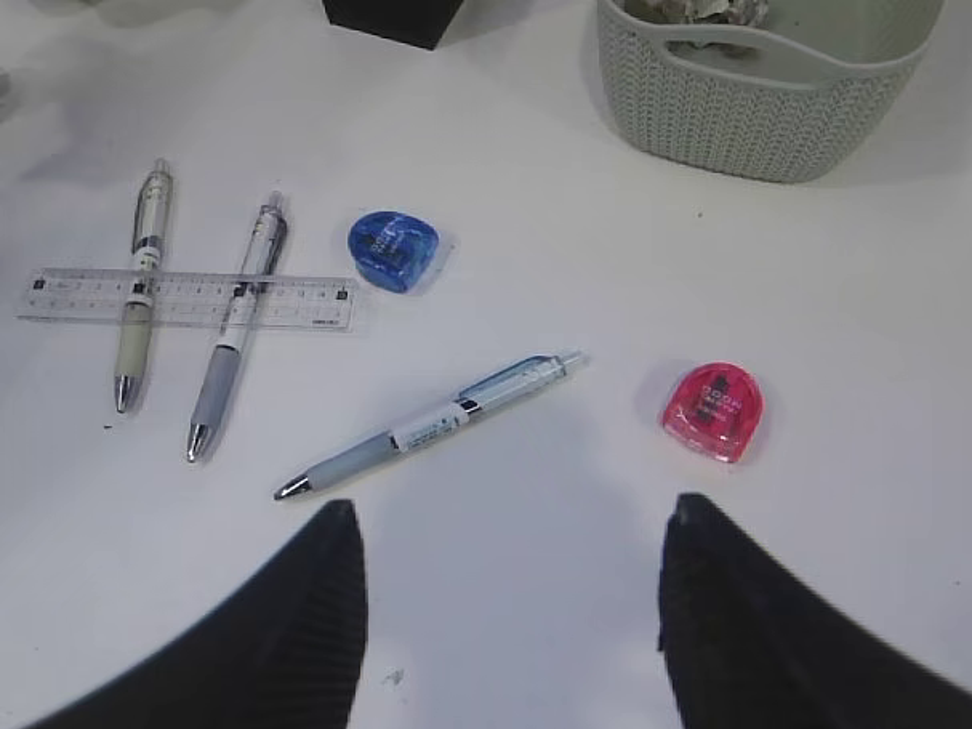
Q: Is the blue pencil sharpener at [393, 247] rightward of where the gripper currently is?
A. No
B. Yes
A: A
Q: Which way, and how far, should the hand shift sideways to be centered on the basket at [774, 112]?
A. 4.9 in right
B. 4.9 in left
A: A
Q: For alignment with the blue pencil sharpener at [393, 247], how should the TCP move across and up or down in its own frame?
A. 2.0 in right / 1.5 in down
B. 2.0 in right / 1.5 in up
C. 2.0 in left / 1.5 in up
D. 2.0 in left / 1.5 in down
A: D
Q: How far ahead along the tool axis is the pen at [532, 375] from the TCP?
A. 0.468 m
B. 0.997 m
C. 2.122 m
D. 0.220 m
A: D
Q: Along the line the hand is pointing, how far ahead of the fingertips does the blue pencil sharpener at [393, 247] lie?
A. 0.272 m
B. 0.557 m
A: A
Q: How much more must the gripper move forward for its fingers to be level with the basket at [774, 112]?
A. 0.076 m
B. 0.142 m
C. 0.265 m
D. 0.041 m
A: C
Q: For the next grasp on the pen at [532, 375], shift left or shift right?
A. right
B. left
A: A
